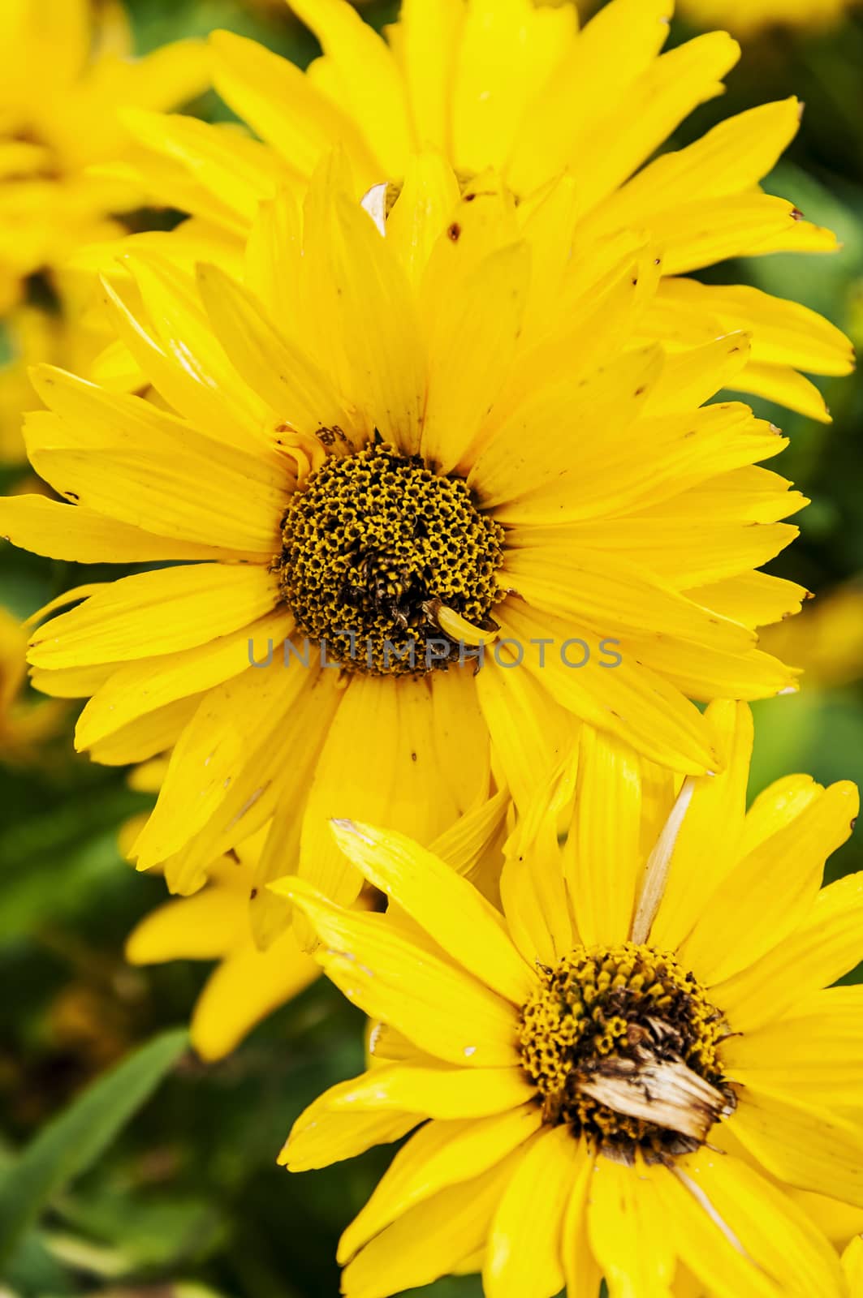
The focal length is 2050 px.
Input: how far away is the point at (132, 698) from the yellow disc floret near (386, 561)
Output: roughly 0.9 inches
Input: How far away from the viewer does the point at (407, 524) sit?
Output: About 6.4 inches.
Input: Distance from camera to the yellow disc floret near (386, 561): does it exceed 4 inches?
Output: Yes.
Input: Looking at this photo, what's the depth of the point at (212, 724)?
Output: Approximately 6.6 inches.
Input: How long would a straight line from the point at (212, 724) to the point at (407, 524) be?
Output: 0.9 inches
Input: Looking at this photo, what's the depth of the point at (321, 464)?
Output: Estimated at 6.5 inches.
